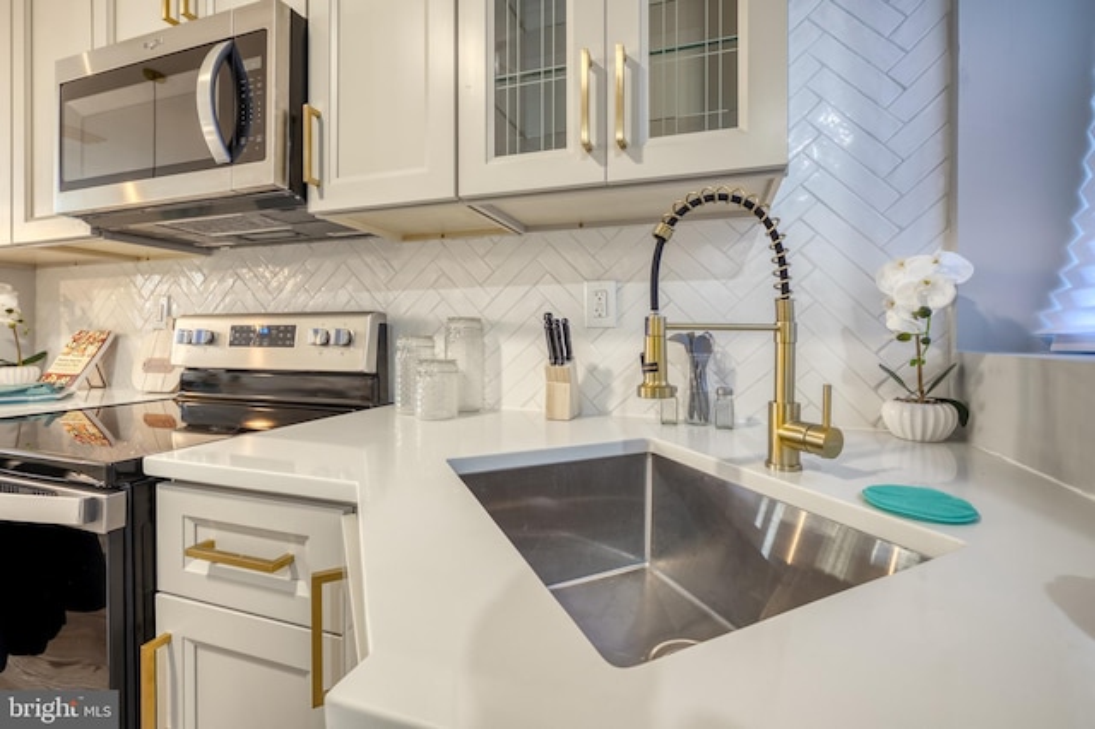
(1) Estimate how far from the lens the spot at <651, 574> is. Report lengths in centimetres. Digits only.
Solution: 99.7
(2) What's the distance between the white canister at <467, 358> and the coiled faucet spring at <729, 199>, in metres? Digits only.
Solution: 0.741
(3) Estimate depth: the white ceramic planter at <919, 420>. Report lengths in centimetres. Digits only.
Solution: 100.0
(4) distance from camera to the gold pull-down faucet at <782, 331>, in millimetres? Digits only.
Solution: 815
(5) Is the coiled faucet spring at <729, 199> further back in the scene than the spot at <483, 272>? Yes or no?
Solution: No
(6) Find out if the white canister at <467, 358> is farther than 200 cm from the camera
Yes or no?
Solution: No
